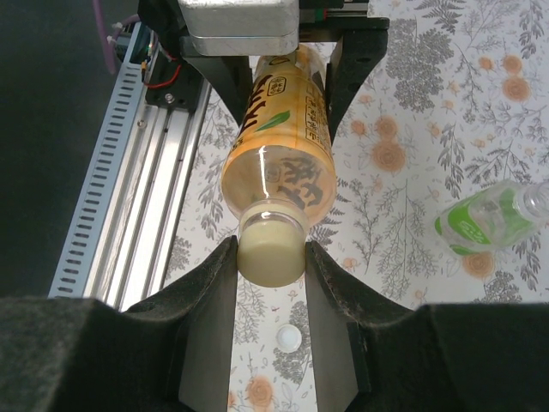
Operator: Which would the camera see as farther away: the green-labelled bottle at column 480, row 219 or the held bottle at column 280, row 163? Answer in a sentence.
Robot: The more distant is the green-labelled bottle.
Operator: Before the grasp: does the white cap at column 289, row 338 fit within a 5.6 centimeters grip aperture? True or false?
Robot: true
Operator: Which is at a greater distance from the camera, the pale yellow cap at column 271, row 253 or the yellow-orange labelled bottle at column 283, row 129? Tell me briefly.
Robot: Probably the yellow-orange labelled bottle.
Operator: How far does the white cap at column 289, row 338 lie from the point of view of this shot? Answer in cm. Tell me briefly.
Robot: Approximately 39.2 centimeters.
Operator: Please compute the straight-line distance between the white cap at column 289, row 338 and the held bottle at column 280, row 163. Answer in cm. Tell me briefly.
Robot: About 29.3 centimeters.
